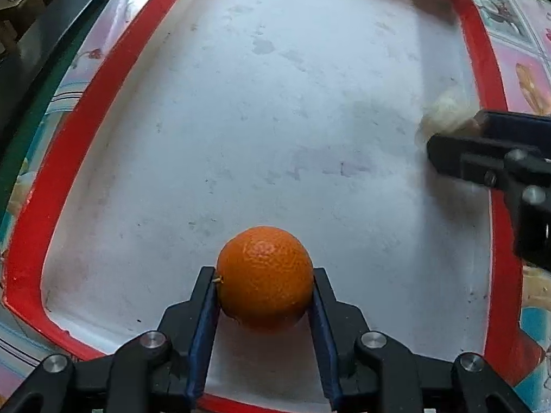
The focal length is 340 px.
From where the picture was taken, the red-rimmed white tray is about 173 mm away.
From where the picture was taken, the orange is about 98 mm away.
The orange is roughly 30 mm across.
